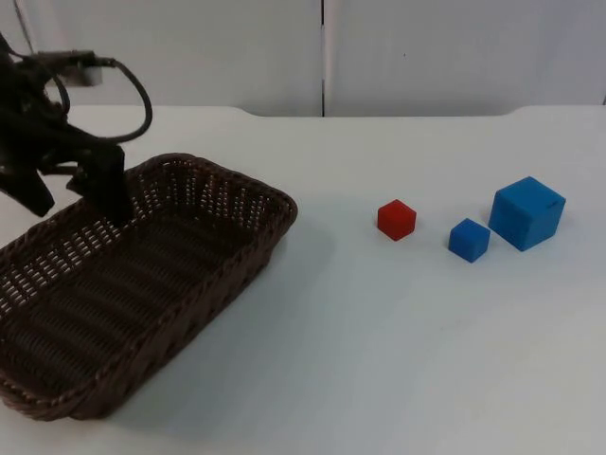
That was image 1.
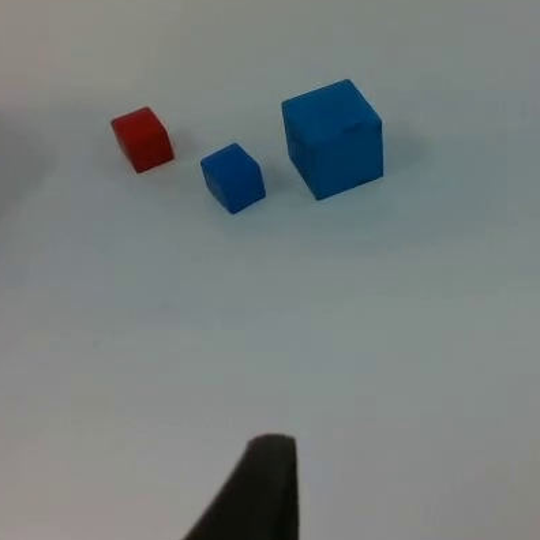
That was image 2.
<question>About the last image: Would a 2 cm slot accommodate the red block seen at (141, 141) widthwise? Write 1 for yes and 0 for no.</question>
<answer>0</answer>
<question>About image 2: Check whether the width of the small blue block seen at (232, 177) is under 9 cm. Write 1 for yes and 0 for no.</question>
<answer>1</answer>
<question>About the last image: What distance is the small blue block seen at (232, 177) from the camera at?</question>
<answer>52.7 cm, roughly.</answer>
